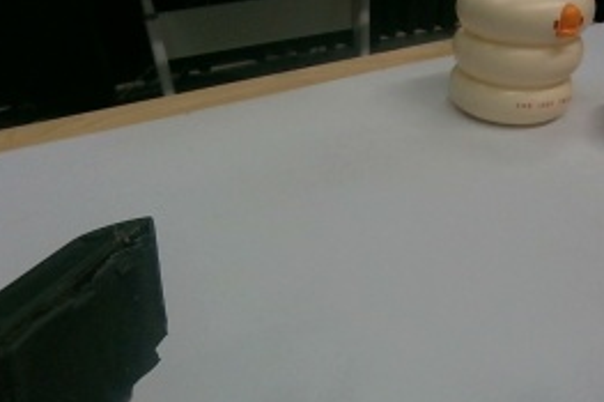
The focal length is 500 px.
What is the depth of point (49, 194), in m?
0.328
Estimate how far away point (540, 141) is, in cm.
38.6
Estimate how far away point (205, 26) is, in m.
1.664
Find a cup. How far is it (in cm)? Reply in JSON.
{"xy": [524, 10], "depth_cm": 34.9}
